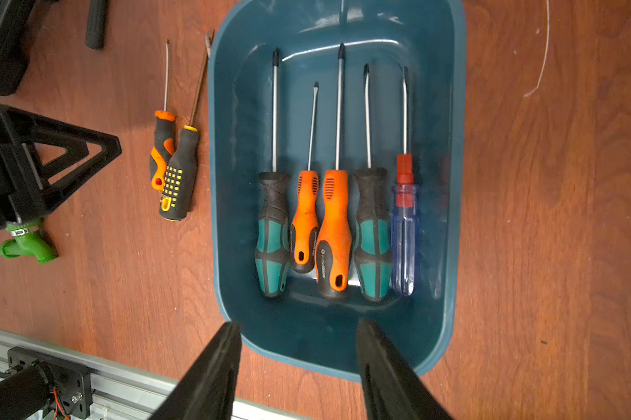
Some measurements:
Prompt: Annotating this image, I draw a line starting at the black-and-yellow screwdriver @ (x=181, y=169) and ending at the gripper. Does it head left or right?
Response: right

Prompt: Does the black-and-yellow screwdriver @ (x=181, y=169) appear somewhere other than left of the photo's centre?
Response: no

